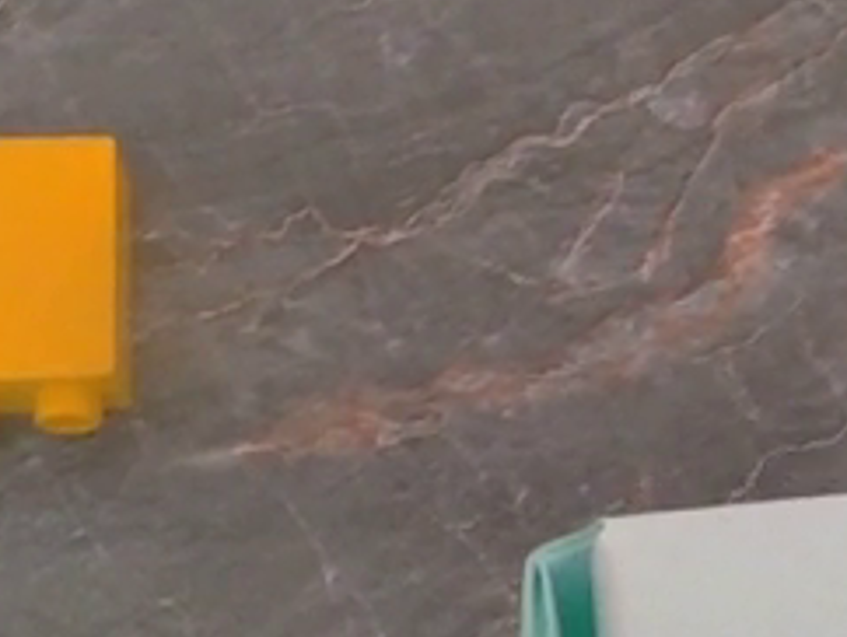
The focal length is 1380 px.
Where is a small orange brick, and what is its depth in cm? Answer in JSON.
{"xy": [8, 274], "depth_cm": 19.7}
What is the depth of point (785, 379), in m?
0.229
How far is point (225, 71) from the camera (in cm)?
22.9
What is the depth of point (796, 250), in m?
0.236
